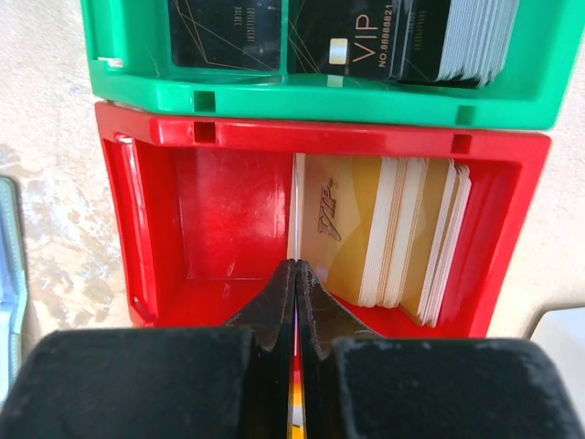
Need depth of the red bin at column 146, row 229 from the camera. Close to 6.6 in.
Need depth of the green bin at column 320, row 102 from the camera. Close to 4.7 in.
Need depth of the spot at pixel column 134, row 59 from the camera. Close to 5.7 in.
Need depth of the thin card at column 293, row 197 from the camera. Close to 8.1 in.
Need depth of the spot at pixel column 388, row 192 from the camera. Close to 6.8 in.
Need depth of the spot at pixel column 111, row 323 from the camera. Close to 9.5 in.
